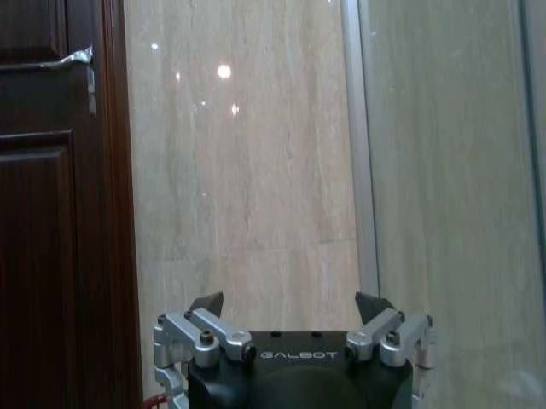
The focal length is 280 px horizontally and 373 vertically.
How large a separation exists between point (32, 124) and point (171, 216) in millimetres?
432

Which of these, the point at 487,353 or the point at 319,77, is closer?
the point at 487,353

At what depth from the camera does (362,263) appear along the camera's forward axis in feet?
1.975

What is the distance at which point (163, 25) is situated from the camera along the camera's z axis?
63.3 centimetres

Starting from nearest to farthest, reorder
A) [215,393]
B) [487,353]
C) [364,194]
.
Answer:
[215,393] → [487,353] → [364,194]

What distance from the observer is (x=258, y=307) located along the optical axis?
2.028ft

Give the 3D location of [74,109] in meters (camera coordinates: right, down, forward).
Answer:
(-0.518, -0.198, 0.710)

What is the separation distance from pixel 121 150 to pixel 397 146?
22.34 inches

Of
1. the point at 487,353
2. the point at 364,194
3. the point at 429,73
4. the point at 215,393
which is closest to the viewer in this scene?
the point at 215,393

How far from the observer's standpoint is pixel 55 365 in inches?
27.37

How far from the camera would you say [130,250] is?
23.62 inches

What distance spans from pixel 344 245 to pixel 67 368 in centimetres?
72.2

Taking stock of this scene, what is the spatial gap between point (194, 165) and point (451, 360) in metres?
0.545

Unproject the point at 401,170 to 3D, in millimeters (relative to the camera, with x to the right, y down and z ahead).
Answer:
(223, -55, 493)

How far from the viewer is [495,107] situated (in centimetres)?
29.8

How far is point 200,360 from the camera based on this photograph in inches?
5.04

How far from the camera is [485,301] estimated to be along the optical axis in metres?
0.327

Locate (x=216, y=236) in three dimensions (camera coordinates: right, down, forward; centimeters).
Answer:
(-13.3, 4.2, 62.1)

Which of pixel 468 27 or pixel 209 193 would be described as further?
pixel 209 193

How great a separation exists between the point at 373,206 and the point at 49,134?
80.7cm

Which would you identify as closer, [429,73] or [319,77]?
[429,73]

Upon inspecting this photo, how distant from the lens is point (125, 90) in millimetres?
613

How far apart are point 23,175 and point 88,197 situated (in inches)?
6.50
